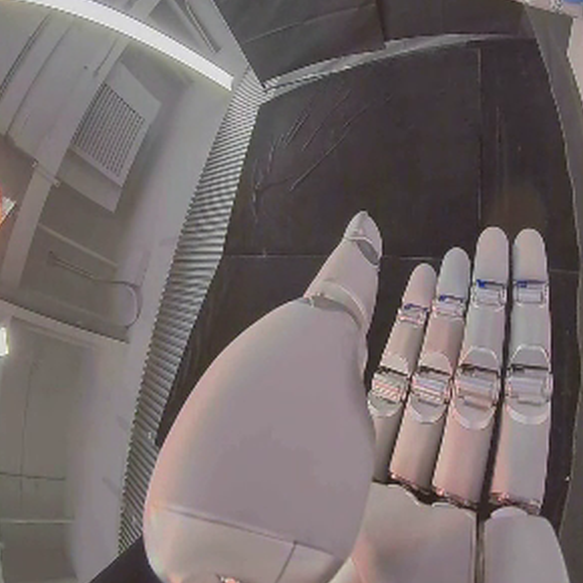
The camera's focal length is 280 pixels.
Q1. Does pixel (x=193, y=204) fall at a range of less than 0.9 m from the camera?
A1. No

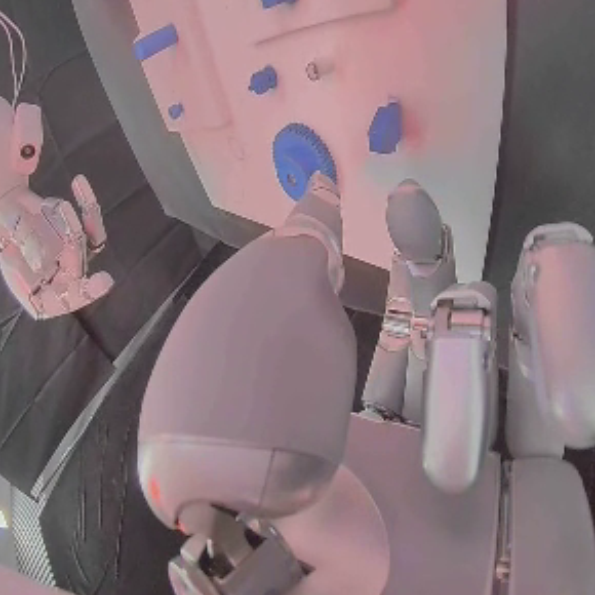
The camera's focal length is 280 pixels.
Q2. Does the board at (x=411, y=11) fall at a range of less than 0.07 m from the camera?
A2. No

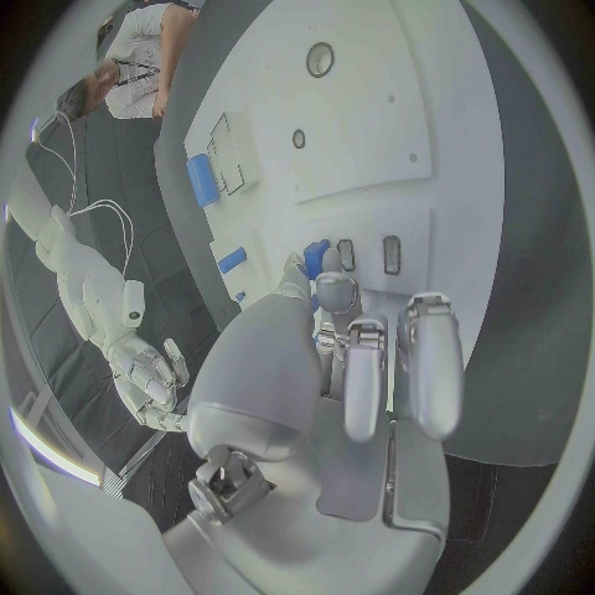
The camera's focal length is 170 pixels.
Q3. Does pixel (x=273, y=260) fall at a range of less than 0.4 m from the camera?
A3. Yes

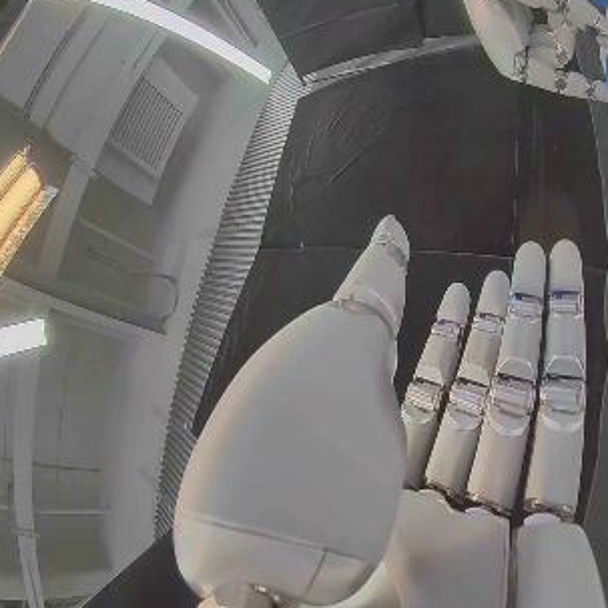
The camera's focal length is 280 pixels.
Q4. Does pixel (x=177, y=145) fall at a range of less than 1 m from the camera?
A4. No

